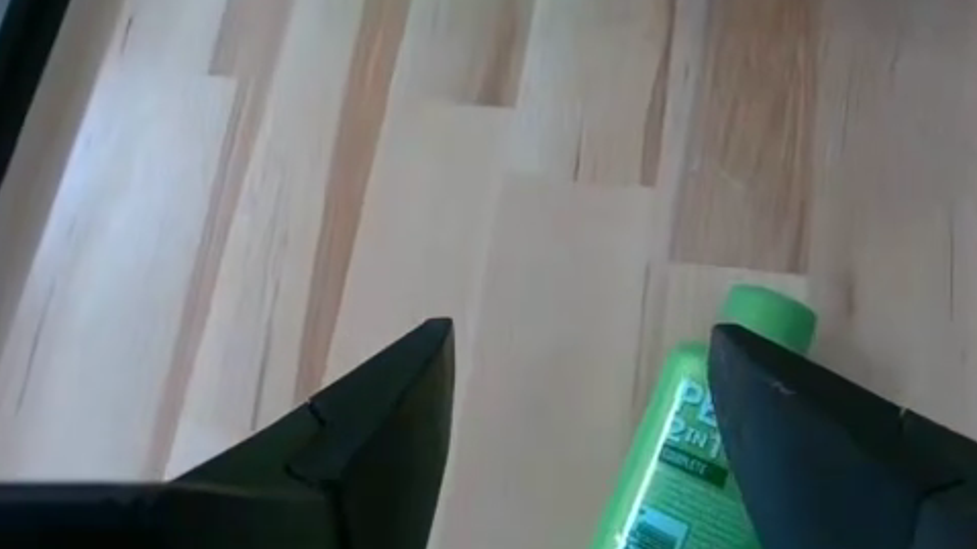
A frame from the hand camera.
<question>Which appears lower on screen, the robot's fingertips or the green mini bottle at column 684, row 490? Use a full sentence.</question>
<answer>In the photo, the green mini bottle at column 684, row 490 appears lower than the robot's fingertips.</answer>
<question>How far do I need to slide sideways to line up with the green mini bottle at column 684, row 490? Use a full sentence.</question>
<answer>Taken left-right from the claw, the green mini bottle at column 684, row 490 is located 2.6cm to the right.</answer>
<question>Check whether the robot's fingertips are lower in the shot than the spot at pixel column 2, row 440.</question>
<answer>No.</answer>
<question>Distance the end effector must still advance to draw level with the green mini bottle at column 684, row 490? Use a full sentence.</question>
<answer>Along where the gripper points, the separation between its tips and the green mini bottle at column 684, row 490 is 2.4cm.</answer>
